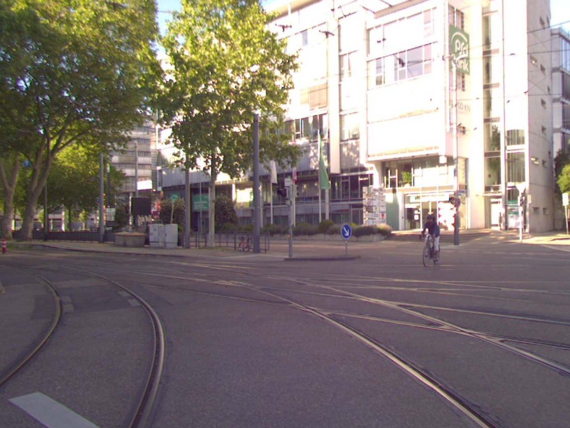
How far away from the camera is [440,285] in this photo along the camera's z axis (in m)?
13.5

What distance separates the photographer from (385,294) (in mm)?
12055

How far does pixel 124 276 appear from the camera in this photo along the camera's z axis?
64.2 ft

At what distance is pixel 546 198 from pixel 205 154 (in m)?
35.3

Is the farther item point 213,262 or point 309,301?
point 213,262

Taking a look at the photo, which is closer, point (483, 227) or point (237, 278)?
point (237, 278)

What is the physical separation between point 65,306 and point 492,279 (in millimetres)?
11560

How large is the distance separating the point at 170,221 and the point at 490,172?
121 feet

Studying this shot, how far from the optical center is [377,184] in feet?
164

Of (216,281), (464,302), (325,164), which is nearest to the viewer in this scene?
(464,302)

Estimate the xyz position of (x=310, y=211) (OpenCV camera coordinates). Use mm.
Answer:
(2918, -211, 56811)

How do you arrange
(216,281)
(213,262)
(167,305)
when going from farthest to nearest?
(213,262)
(216,281)
(167,305)

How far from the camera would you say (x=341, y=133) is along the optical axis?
2152 inches

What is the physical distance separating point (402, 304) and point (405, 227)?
39.5m

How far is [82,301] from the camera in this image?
12.4 metres

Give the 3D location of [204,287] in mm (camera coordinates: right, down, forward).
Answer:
(-2297, 2055, 15118)

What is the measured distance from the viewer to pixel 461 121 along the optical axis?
4350cm

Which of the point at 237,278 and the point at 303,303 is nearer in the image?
the point at 303,303

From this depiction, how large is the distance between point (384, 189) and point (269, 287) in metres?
38.2

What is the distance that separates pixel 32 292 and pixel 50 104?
26812mm

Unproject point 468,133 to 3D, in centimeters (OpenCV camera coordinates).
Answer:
(1645, -700, 4429)

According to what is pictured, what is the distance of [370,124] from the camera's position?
48.9m

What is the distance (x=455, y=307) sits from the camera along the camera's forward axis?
9.72m
